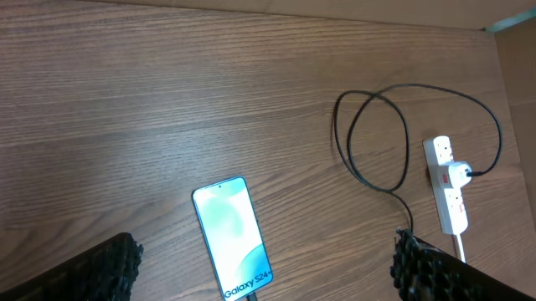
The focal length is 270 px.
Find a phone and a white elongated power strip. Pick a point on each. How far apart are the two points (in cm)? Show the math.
Phone: at (222, 201), depth ≈ 36.8 cm
White elongated power strip: at (438, 150), depth ≈ 56.0 cm
Gap across the image ≈ 42.0 cm
Depth gap = 56.0 - 36.8 = 19.2 cm
Straight-line distance = sqrt(gap across the image^2 + depth gap^2) = sqrt(42.0^2 + 19.2^2) = 46.2 cm
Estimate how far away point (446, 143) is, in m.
0.575
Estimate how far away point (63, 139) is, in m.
0.304
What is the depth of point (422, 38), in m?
0.624
